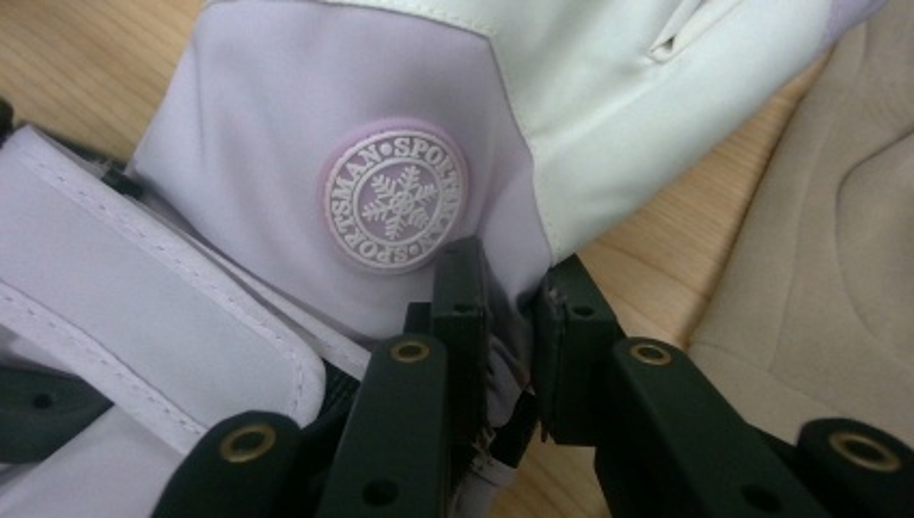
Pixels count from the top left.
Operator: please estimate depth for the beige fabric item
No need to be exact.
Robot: 131 millimeters
